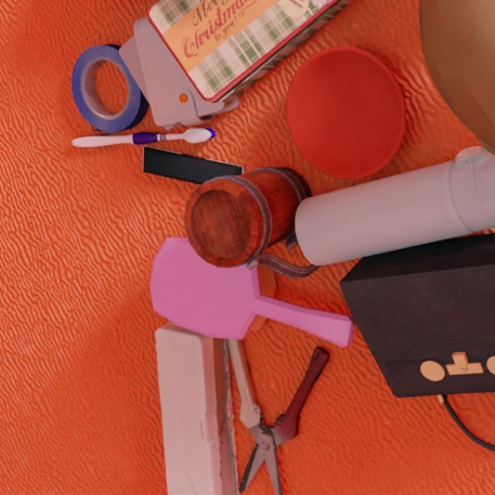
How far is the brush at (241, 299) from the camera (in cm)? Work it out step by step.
Edge pixels: (152, 267), (347, 345)
True size across the line of sight ≈ 20.5 cm
Apparent size = √((347 − 152)² + (345 − 267)²) = 210 px
Focal length ≈ 990 px
Distance from the camera = focal length × true size ÷ apparent size = 990 × 20.5 ÷ 210 = 96.6 cm
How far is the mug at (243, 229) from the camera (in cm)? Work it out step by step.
Edge pixels: (191, 195), (310, 195)
True size across the line of sight ≈ 11.1 cm
Apparent size = 310 − 191 = 119 px
Distance from the camera = focal length × true size ÷ apparent size = 990 × 11.1 ÷ 119 = 92.3 cm
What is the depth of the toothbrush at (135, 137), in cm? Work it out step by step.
Edge pixels: (73, 140), (215, 135)
True size across the line of sight ≈ 14.9 cm
Apparent size = √((215 − 73)² + (140 − 135)²) = 142 px
Distance from the camera = focal length × true size ÷ apparent size = 990 × 14.9 ÷ 142 = 103.9 cm
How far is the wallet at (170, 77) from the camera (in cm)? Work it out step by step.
Edge pixels: (136, 21), (233, 109)
True size across the line of sight ≈ 13.1 cm
Apparent size = √((233 − 136)² + (109 − 21)²) = 131 px
Distance from the camera = focal length × true size ÷ apparent size = 990 × 13.1 ÷ 131 = 99.0 cm
